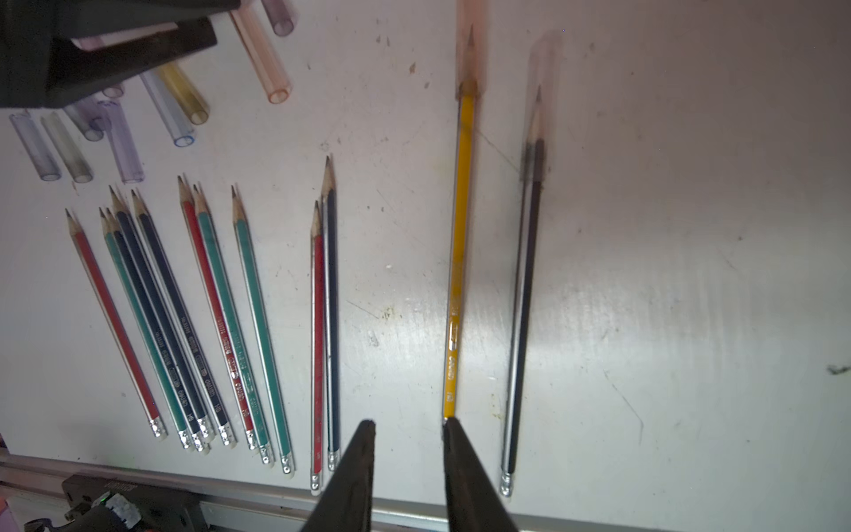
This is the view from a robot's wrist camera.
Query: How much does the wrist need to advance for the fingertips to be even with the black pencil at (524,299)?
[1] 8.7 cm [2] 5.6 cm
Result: 2
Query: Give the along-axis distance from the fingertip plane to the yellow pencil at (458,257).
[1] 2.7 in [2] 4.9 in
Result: 1
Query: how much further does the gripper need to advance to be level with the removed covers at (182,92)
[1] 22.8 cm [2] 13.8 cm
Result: 2
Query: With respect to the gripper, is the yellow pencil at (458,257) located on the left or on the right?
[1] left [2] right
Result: 2
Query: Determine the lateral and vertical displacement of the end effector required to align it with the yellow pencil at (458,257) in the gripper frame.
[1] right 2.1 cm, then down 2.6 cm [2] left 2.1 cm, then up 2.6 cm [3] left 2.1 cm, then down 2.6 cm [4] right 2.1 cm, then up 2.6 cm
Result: 4
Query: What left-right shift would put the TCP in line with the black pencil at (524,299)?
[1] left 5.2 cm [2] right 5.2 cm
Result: 2
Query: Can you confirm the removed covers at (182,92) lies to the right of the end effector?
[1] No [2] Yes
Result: 1
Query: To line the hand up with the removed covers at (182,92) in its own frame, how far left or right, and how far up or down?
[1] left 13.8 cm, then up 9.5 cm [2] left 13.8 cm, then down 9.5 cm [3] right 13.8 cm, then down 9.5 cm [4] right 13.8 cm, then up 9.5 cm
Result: 1
